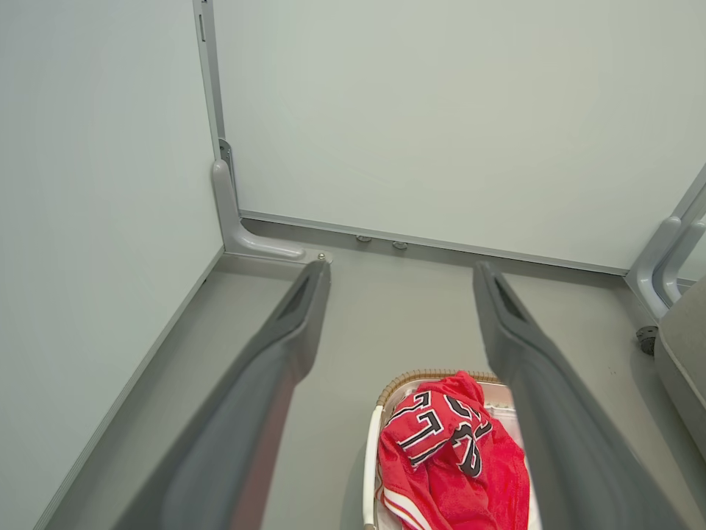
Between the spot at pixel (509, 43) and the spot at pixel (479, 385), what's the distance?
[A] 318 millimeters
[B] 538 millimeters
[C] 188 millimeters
[B] 538 millimeters
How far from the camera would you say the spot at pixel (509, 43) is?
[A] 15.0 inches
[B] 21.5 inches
[B] 21.5 inches
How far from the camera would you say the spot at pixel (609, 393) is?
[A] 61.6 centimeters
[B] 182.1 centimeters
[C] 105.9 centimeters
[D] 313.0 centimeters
[A] 61.6 centimeters
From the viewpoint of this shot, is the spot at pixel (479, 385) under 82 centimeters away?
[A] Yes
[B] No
[A] Yes
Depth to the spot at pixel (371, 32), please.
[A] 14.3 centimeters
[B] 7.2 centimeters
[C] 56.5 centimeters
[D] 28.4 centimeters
[C] 56.5 centimeters
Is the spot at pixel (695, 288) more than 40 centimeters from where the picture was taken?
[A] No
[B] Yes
[B] Yes
